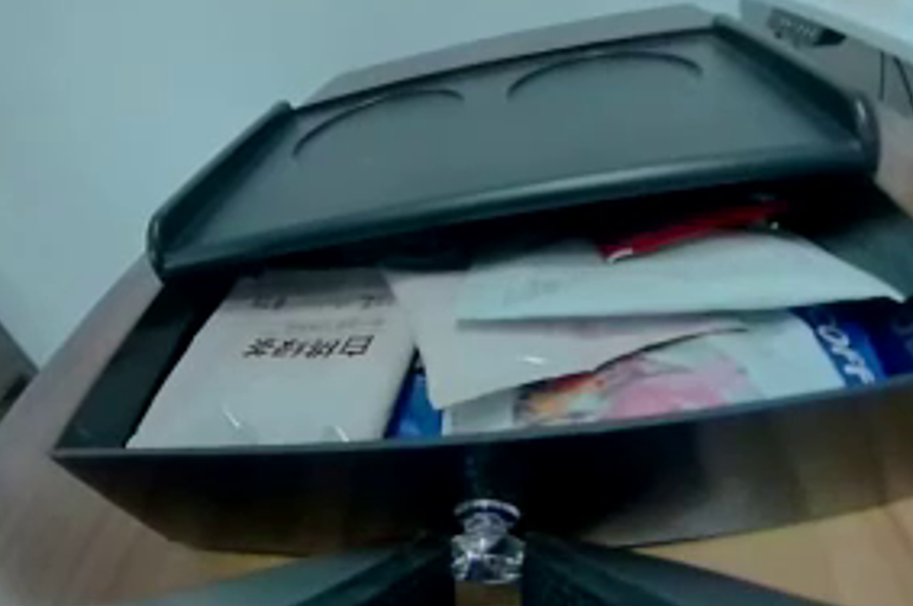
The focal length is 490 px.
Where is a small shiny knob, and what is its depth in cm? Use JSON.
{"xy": [482, 539], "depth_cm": 11.0}
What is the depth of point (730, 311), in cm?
13.0
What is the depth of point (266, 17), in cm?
70.9
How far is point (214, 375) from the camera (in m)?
0.147
